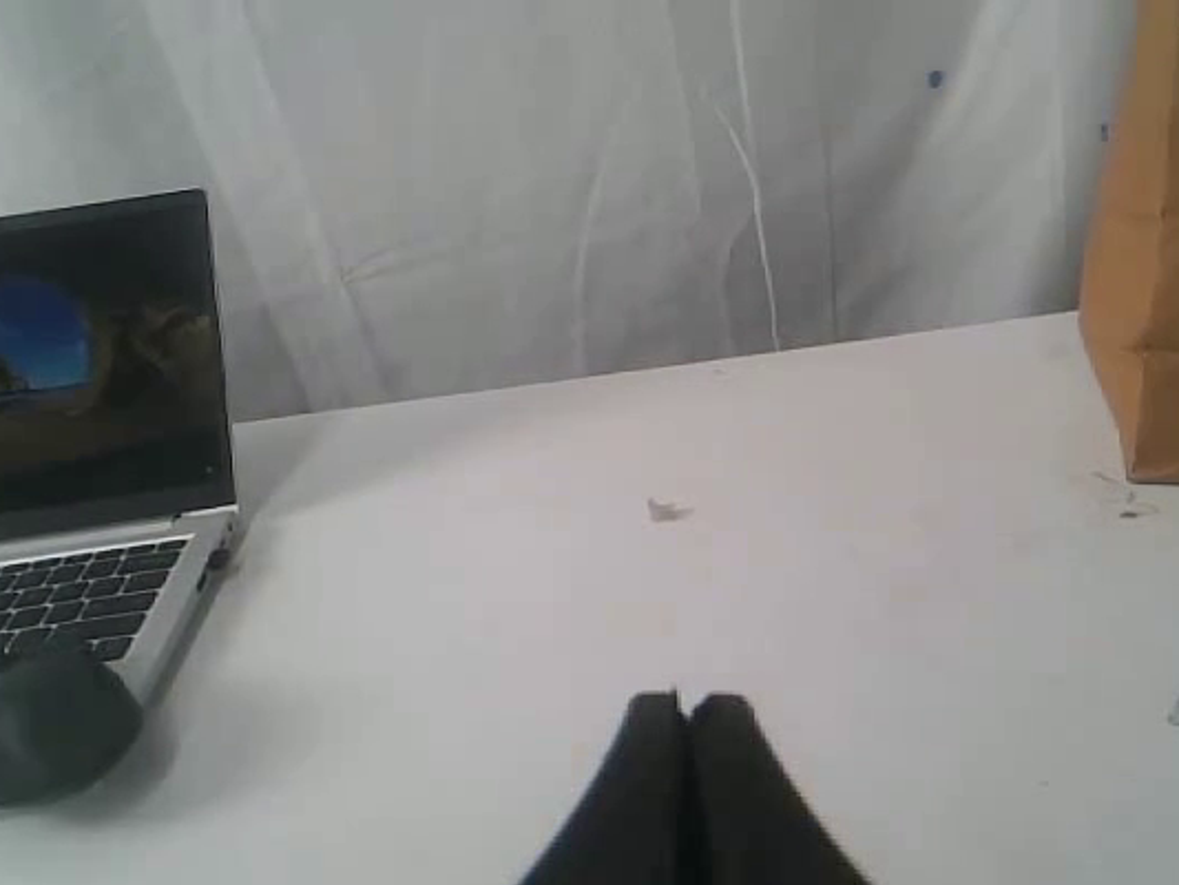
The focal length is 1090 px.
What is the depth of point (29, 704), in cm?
44.2
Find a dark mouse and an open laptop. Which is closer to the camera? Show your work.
Dark mouse: pixel (36, 722), depth ≈ 44.0 cm
Open laptop: pixel (94, 443), depth ≈ 63.5 cm
Comparison: 44.0 < 63.5
Closer to the camera: dark mouse
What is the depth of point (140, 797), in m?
0.46
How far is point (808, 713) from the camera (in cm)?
44.7
